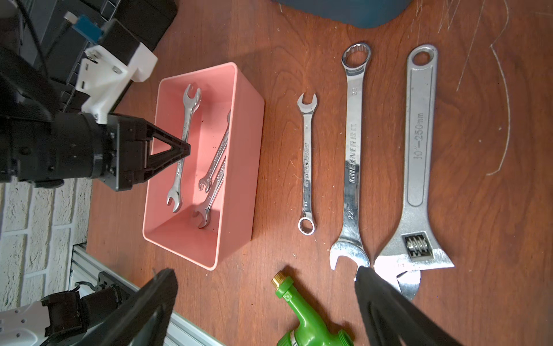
Query: Camera-to-open-ended wrench at (186, 120) range?
Result: I'd estimate 0.301 meters.
Query: Of the surface at (275, 193) and the surface at (444, 248), which is a longer way from the camera?
Result: The more distant is the surface at (275, 193).
Query: Checking: how far is the surface at (96, 60) from my camera right now?
Result: Around 0.193 meters.
Query: Which of the two, the surface at (271, 222) or the surface at (494, 320), is further from the camera?
Result: The surface at (271, 222) is deeper.
Query: Tell me the distance from the viewpoint to the surface at (261, 19).
Result: Somewhere near 0.318 meters.
Query: How distant is the surface at (494, 320) from the open-ended wrench at (186, 120)?
Result: 0.404 meters
Query: camera to the surface at (296, 178) distance pls
Result: About 0.270 meters from the camera.
